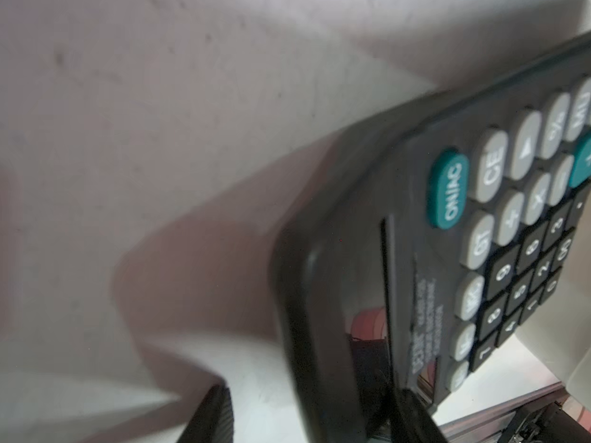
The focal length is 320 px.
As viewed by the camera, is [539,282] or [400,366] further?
[539,282]

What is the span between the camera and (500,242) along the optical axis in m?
0.093

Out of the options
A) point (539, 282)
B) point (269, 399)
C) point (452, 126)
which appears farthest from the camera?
point (539, 282)

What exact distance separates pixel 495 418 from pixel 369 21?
1.198 feet

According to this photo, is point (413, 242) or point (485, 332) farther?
point (485, 332)

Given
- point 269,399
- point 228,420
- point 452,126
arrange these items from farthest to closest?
point 269,399 → point 228,420 → point 452,126

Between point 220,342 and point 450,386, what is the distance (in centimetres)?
8.6

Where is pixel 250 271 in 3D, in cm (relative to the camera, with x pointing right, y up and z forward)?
(-1.1, -1.2, 8.4)

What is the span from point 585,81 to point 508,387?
27.3cm

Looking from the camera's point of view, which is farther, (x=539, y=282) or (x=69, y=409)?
(x=539, y=282)

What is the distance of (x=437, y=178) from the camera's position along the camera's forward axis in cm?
6.6

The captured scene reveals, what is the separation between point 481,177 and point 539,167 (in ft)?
0.111

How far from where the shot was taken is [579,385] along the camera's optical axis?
154mm

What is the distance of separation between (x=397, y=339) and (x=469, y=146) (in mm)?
47

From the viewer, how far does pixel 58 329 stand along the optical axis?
0.068 m

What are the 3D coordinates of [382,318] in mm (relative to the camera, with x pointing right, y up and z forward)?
(20, -21, 72)

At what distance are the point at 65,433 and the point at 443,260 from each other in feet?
0.326

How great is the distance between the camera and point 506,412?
30.4 cm

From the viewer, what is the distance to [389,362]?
0.259 ft

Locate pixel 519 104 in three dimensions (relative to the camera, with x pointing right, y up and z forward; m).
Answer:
(0.055, 0.027, 0.073)

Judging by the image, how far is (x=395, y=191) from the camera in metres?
0.062

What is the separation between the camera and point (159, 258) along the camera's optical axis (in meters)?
0.071

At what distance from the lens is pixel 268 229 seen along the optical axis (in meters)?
0.080
